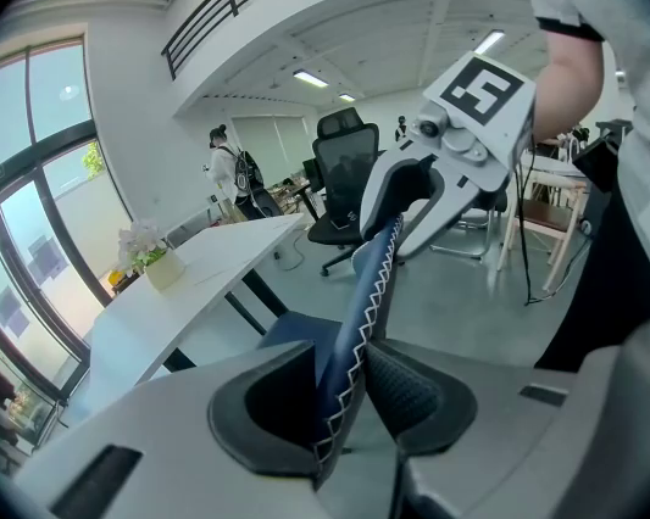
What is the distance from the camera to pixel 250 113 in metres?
3.51

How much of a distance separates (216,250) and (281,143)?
205.46 inches

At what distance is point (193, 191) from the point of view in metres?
2.60

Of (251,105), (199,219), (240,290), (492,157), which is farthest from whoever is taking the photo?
(251,105)

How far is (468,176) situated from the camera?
0.12 meters

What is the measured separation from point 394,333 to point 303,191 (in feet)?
3.70

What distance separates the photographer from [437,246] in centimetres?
140.3

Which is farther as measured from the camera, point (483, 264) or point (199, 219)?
point (199, 219)

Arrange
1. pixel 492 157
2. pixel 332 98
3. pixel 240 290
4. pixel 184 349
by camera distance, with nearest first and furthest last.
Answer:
pixel 492 157 < pixel 184 349 < pixel 240 290 < pixel 332 98

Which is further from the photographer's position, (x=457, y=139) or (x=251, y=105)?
(x=251, y=105)

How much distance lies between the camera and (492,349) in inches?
26.58

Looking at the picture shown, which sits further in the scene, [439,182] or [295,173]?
[295,173]

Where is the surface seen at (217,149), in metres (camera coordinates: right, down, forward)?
(-1.318, -1.320, 1.863)

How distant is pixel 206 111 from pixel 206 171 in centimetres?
128.8

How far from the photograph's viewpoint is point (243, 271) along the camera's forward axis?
0.41 metres

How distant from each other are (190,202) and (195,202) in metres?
0.09

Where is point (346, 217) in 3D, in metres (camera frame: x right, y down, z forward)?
(0.158, -0.309, 1.310)

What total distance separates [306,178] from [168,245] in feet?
13.65

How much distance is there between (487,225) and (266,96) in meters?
5.30

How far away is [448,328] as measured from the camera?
87.2cm

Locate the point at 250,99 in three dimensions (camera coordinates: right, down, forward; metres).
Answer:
(-1.863, -3.833, 3.415)

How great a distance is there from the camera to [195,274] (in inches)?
18.28

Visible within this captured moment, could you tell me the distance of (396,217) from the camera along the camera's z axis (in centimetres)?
17.7
